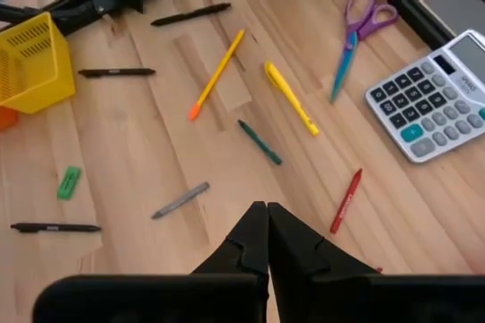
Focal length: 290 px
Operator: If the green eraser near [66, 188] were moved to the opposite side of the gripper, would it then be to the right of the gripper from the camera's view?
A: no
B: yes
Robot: B
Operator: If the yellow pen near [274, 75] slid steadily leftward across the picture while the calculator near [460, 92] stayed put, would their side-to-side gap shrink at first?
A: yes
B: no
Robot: B
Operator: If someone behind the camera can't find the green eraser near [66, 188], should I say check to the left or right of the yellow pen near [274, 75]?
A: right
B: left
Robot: B
